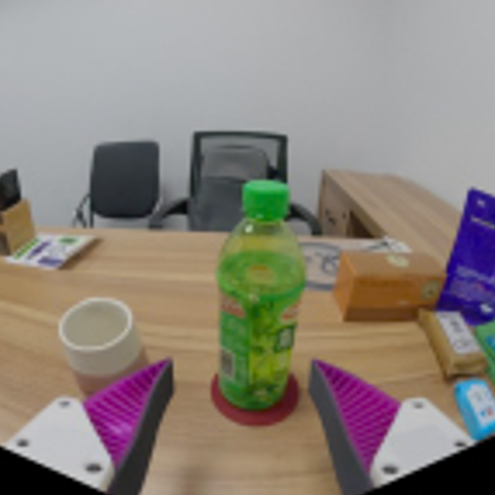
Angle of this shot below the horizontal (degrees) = 26
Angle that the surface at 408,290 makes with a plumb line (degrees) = 3
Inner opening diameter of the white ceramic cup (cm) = 7
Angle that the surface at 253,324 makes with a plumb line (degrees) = 0
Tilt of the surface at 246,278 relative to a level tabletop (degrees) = 69
